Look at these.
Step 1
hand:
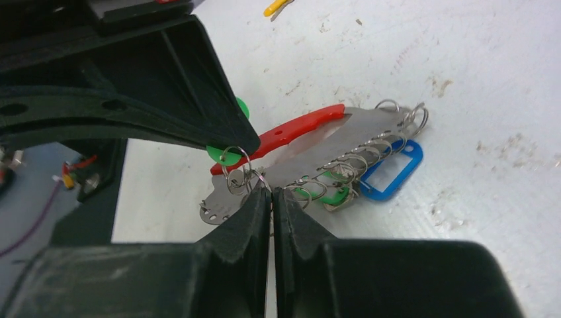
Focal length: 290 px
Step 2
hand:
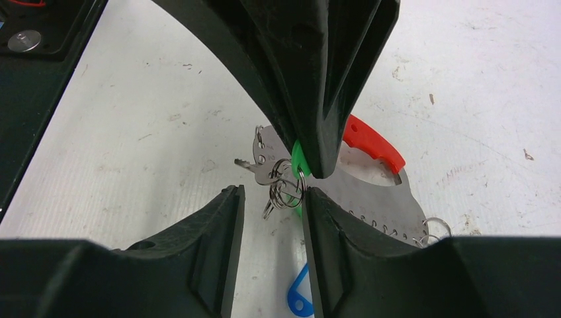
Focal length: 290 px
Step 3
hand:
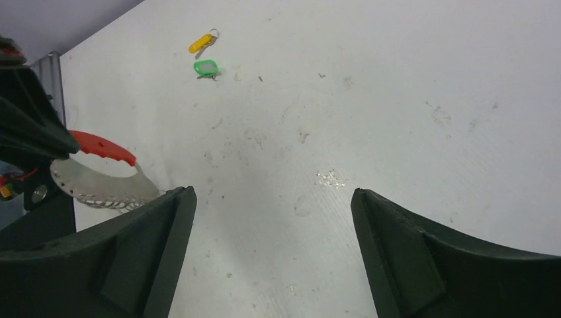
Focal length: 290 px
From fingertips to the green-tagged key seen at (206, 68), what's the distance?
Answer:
365 mm
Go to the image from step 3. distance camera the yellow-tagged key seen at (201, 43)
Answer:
498 mm
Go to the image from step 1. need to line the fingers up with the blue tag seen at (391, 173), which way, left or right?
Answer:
Right
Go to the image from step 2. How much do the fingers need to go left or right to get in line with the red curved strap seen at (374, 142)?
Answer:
Right by 83 mm
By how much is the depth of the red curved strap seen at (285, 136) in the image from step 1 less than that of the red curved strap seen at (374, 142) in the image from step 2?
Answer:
33 mm
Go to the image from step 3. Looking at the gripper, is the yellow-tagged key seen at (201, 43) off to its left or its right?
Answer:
Left
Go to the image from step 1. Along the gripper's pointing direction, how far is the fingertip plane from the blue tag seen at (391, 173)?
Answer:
30 mm
